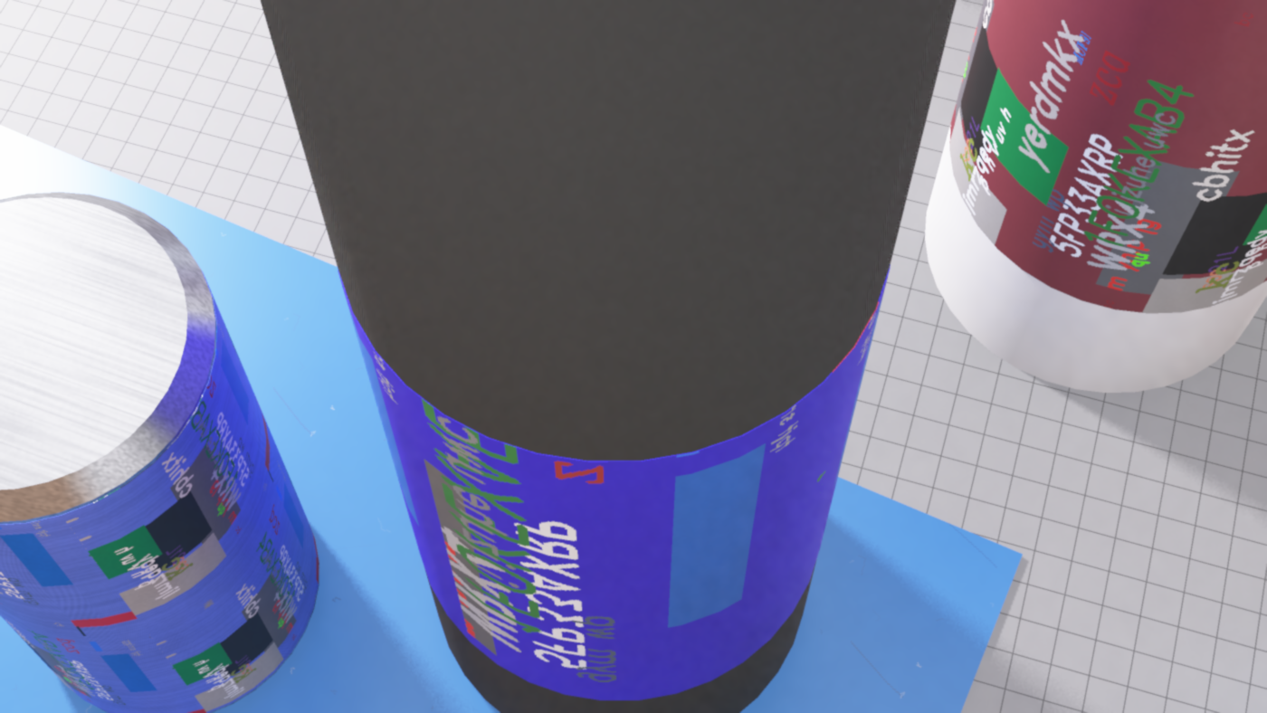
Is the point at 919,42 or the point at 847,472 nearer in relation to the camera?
the point at 919,42

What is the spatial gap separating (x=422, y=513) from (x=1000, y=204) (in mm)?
160

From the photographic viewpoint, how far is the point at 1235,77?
0.321 metres

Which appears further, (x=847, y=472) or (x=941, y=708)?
(x=847, y=472)

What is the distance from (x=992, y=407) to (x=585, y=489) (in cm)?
19.6

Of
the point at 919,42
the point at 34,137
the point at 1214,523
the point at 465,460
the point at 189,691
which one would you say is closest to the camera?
the point at 919,42

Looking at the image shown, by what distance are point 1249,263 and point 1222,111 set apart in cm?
6.4

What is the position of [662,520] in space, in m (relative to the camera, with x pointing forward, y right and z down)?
(0.271, 0.004, 0.026)

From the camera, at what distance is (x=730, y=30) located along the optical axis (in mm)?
177

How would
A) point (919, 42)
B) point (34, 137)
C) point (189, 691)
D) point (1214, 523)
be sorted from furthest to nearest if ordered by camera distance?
point (34, 137)
point (1214, 523)
point (189, 691)
point (919, 42)

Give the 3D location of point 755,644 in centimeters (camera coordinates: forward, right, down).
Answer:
(35.1, 2.5, 5.9)

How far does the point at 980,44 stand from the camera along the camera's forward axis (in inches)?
14.99

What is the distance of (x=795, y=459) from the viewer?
27.5 cm

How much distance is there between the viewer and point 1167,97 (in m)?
0.331

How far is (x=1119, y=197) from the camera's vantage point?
0.362 meters

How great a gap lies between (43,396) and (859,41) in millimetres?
169

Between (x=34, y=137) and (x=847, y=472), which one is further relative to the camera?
(x=34, y=137)

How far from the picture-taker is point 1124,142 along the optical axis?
34.7cm

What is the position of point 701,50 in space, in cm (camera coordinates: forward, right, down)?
(17.7, 0.7, -3.2)

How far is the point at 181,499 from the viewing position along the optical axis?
1.009 ft

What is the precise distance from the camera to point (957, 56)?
482 millimetres

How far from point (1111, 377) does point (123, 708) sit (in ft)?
0.805

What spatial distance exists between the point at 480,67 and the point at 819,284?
0.065 m
